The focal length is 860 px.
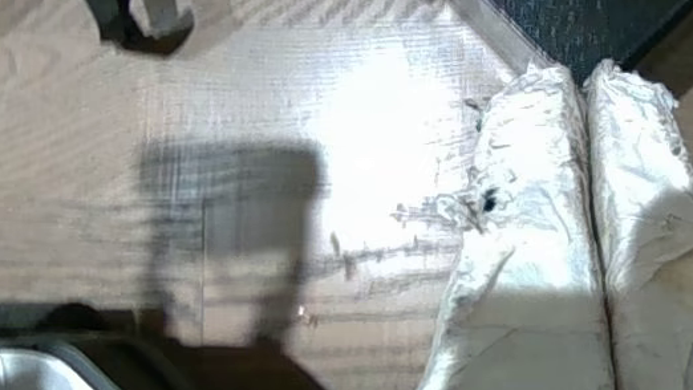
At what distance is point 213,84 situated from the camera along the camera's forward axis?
0.688m

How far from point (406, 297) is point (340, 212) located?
81 millimetres

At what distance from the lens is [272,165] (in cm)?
67.4

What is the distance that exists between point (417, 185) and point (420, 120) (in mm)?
50

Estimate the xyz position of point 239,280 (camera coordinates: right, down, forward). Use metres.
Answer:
(-0.077, 0.064, 0.675)

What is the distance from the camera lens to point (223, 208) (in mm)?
680

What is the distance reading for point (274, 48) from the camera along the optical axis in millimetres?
679

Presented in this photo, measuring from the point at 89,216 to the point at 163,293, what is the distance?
0.084 meters

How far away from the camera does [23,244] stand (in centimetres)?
71.3

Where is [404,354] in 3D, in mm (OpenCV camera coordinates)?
(44, 119, 645)

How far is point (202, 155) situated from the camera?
27.03 inches

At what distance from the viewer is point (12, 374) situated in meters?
0.422

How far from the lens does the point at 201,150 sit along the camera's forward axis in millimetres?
687

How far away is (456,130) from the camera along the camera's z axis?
645mm

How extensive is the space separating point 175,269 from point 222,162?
8.8cm

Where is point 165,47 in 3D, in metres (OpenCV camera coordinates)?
(-0.138, -0.116, 0.698)

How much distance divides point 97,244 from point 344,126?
0.685 feet
